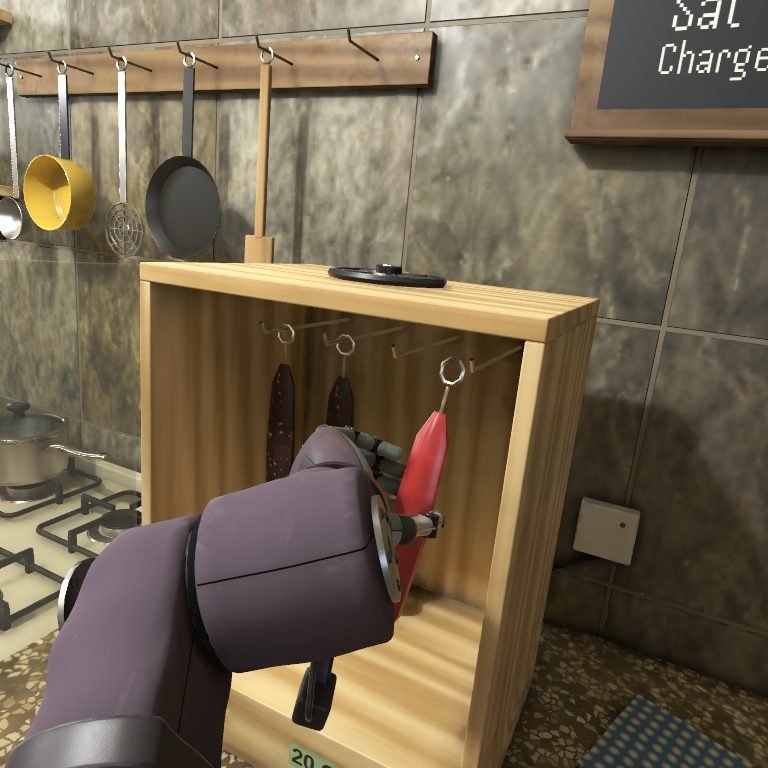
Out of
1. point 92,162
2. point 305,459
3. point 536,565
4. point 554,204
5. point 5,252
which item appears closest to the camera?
point 305,459

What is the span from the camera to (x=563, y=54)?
2.563 feet

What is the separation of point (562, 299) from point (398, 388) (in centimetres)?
26.8

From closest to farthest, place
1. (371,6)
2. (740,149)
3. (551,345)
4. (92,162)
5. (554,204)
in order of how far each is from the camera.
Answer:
(551,345) < (740,149) < (554,204) < (371,6) < (92,162)

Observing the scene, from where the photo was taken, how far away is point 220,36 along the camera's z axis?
1.015 metres

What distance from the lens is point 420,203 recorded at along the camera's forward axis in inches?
35.65

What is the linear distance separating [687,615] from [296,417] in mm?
628

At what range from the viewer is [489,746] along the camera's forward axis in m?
0.540

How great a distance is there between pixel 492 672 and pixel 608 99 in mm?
690

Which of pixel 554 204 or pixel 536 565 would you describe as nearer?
pixel 536 565

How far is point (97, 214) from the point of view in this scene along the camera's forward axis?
1221mm

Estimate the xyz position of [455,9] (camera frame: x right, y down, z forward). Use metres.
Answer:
(0.102, -0.533, 0.833)

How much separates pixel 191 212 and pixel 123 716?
94.2cm

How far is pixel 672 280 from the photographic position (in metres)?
0.772

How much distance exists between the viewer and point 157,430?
618 mm

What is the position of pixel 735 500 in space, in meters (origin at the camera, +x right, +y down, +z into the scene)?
(0.470, 0.156, 0.783)

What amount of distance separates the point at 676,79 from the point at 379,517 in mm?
733

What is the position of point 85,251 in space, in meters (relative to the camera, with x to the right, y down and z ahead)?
(-0.642, -0.285, 1.259)

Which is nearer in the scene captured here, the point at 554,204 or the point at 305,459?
the point at 305,459

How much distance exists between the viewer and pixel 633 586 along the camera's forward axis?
863mm

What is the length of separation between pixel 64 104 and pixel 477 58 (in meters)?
0.772

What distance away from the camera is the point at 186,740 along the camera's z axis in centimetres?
20.6

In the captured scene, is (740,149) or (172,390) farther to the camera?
(740,149)
